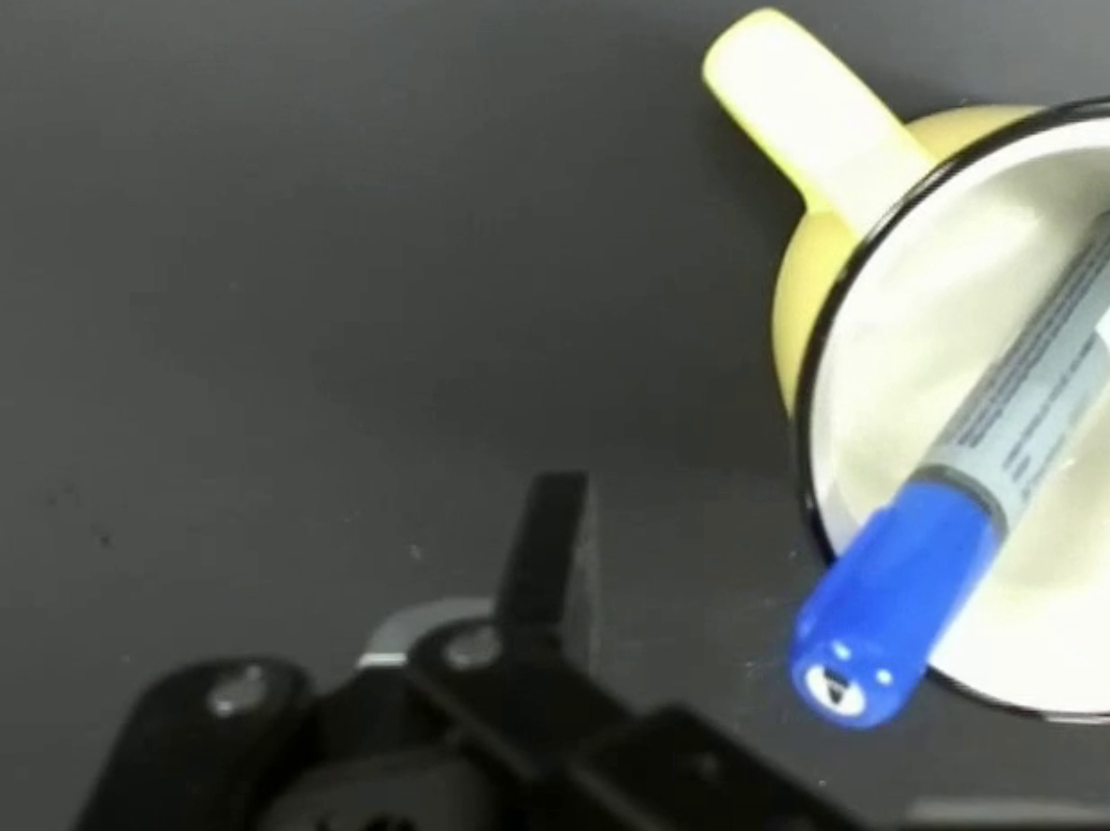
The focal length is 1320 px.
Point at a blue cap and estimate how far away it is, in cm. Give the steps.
Location: (898, 582)
Edge pixels: (831, 566), (942, 633)
Apparent size = sqrt((942 - 831)**2 + (633 - 566)**2) = 130 px
True size ~ 1.8 cm
Distance = focal length * true size / apparent size = 1320 * 1.8 / 130 = 18.3 cm
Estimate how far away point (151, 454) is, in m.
0.279
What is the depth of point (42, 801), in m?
0.297
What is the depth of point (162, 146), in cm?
26.3
